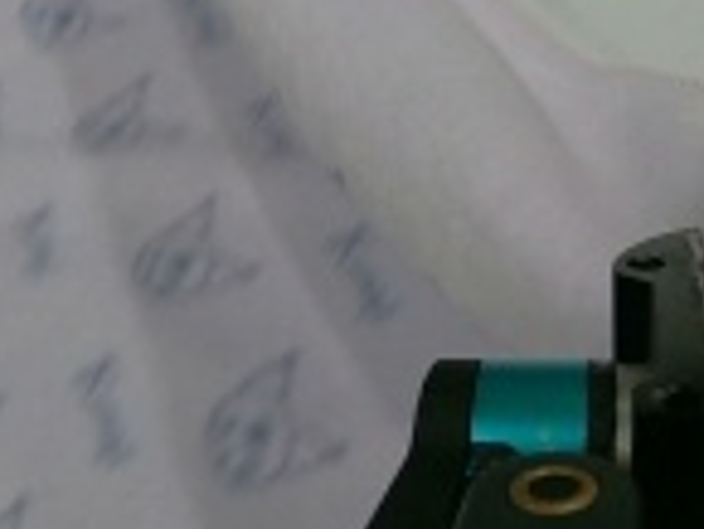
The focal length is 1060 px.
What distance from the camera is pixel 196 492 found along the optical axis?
21.5cm

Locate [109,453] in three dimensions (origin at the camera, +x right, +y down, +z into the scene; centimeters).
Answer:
(-4.6, 3.8, 22.7)

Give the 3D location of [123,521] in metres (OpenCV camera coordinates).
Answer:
(-0.042, 0.049, 0.217)

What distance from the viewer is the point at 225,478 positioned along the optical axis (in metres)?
0.21

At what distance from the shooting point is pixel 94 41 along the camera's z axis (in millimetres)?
311

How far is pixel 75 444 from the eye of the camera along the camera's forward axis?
9.13 inches

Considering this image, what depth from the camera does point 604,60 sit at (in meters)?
0.25

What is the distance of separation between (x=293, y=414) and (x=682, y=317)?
0.441 feet

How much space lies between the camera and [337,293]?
0.758ft

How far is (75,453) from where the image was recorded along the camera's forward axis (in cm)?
23.0

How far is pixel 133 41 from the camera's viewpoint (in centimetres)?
30.5

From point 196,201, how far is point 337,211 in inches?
1.42

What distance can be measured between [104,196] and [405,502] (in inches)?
8.06

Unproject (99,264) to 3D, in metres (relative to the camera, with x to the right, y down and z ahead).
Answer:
(-0.055, 0.000, 0.260)

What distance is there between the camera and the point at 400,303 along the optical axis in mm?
224
